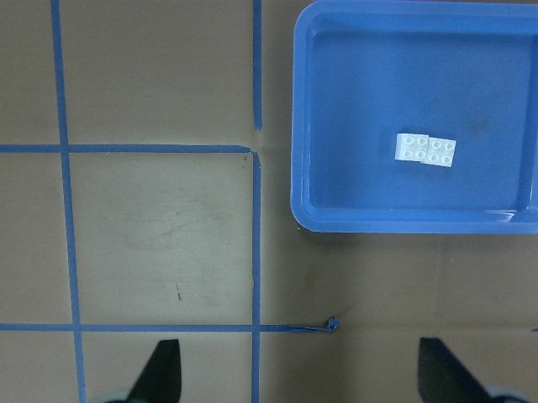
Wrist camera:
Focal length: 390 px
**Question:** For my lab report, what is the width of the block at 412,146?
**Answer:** 1.4 in

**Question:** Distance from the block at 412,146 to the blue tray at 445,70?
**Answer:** 4.1 in

